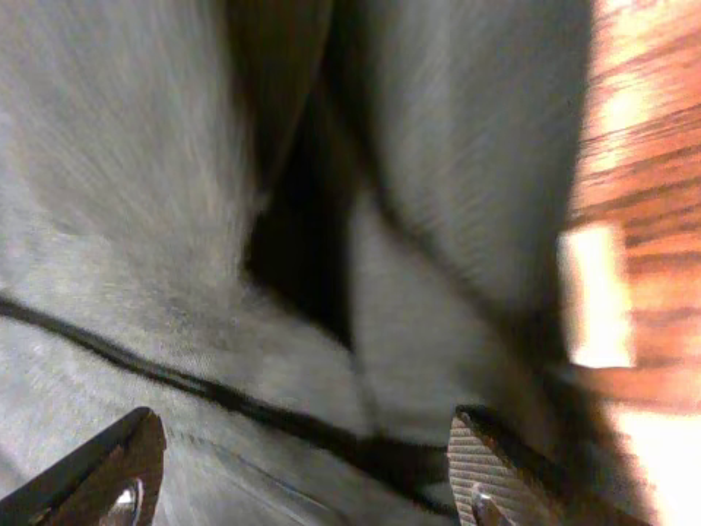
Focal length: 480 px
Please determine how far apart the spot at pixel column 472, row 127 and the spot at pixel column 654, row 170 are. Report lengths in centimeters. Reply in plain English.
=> Between the spot at pixel column 472, row 127 and the spot at pixel column 654, row 170, the distance is 2.9 centimeters.
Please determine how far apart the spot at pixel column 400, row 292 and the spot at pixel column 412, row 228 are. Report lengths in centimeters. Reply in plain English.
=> Between the spot at pixel column 400, row 292 and the spot at pixel column 412, row 228, the distance is 1.4 centimeters.
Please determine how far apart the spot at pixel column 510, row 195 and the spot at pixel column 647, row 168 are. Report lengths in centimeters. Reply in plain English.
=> Between the spot at pixel column 510, row 195 and the spot at pixel column 647, row 168, the distance is 2.1 centimeters.
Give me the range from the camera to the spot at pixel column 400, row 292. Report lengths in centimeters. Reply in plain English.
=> From the viewpoint of this photo, the spot at pixel column 400, row 292 is 10.2 centimeters away.
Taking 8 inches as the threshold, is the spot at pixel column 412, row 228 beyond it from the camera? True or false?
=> false
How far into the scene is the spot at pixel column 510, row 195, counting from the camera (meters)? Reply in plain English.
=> The spot at pixel column 510, row 195 lies at roughly 0.089 meters from the camera.
